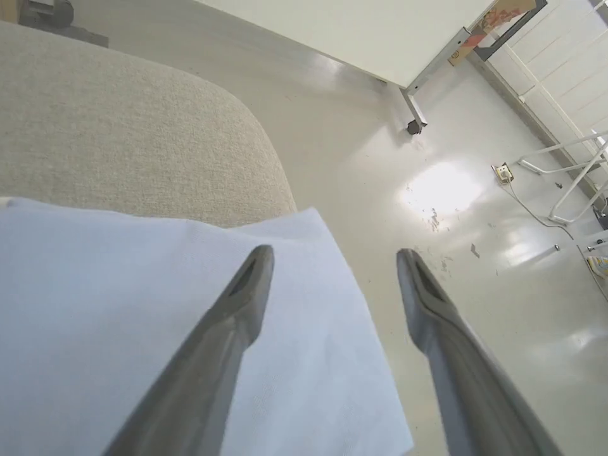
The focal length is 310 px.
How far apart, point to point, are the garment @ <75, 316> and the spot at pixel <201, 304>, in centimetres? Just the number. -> 6.1
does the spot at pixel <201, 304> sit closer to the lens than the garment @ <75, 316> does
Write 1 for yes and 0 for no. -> 0
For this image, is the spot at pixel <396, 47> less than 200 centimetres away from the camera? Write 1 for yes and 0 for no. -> 1
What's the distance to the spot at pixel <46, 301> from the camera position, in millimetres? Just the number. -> 156
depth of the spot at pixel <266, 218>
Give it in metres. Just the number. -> 0.280
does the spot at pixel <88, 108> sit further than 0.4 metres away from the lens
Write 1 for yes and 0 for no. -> 0
